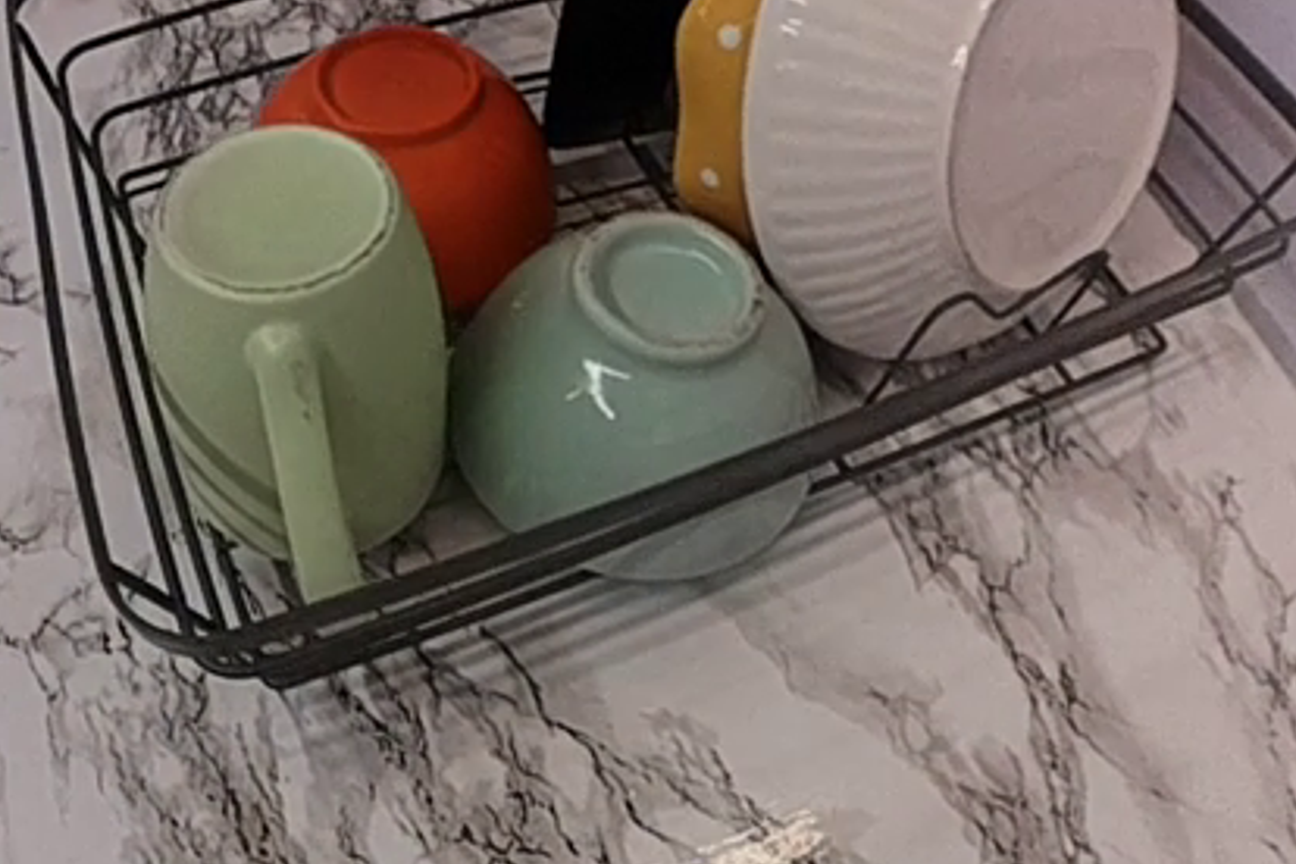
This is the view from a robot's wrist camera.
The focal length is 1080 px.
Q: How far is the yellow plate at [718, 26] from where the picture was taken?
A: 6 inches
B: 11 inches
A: B
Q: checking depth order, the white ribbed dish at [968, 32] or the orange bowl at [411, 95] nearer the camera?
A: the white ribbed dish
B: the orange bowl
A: A
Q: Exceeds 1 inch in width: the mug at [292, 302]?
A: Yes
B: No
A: A
